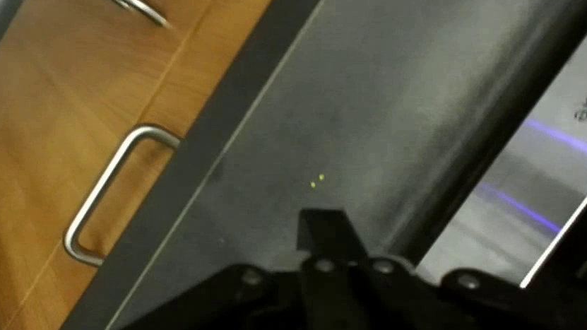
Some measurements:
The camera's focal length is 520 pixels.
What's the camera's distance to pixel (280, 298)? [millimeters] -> The depth is 122 mm.
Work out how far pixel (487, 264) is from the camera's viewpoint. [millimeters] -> That's 302 mm.
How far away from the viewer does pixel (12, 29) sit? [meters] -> About 0.926 m.
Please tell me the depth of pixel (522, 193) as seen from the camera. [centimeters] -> 31.1 cm from the camera.
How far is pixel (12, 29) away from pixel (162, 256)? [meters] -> It's about 0.872 m.
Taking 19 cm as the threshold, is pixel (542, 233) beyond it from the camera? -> Yes
